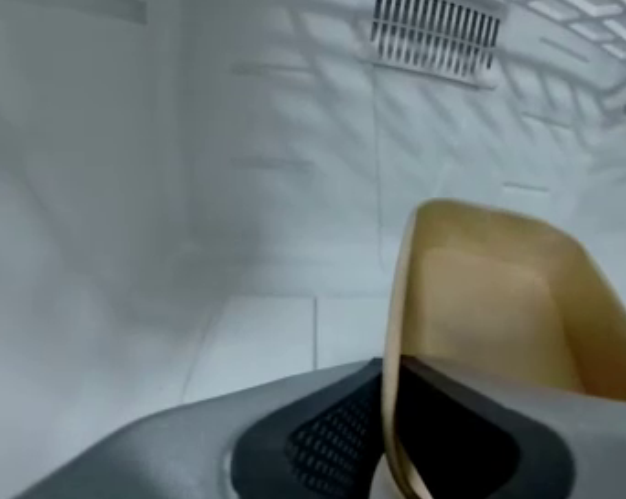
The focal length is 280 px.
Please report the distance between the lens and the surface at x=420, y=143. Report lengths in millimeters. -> 175 millimeters
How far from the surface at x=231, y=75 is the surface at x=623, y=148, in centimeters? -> 30.6 centimeters
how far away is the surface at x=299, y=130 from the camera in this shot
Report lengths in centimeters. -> 17.6 centimeters
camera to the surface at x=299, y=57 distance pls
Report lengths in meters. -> 0.152 meters
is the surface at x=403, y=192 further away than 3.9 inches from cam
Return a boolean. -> true
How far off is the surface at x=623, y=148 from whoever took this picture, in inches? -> 4.9 inches
